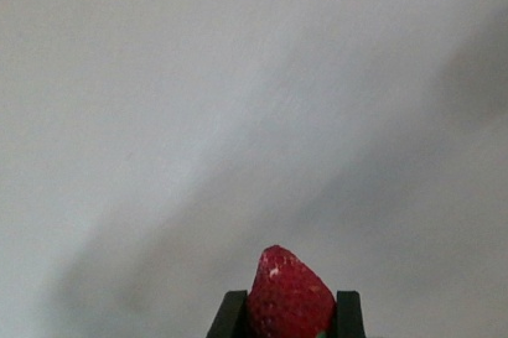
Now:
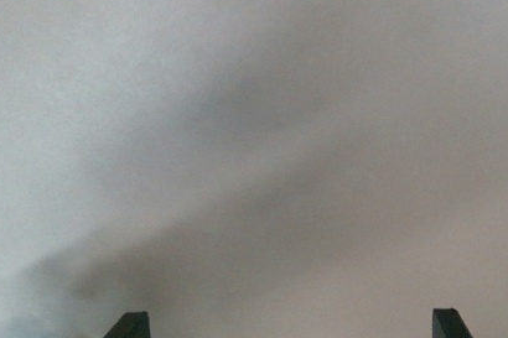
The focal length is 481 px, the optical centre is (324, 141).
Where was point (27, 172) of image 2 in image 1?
[168, 99]
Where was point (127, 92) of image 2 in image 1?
out of view
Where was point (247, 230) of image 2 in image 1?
out of view
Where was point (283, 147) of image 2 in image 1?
out of view
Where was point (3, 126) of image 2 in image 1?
[121, 22]
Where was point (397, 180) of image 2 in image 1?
out of view
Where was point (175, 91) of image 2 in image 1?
out of view
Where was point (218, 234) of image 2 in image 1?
out of view
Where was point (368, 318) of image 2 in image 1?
out of view
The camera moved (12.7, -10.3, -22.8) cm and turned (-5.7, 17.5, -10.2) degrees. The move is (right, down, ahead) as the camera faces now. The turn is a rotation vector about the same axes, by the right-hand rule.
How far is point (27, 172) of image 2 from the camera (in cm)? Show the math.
Match in image 1: (168, 99)
Lens distortion: small
With the camera's turn undone = (168, 99) rotated by (5.7, -17.5, 10.2) degrees = (-6, -8)
Shift in y = -8 − 172 = -180 px
Pixels from centre = -8 − 141 = -149 px
Depth = (focal length × move down − pixels from centre × move ahead) / shift = (481 × (-10.3) − (-149) × (-22.8)) / (-180) = (-4954.3 − 3397.2) / (-180) = -8351.5 / (-180) = 46.4 cm
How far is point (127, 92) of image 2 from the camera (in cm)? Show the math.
Match in image 1: out of view, so can't triangulate
Depth by eye ≈ 41.5 cm
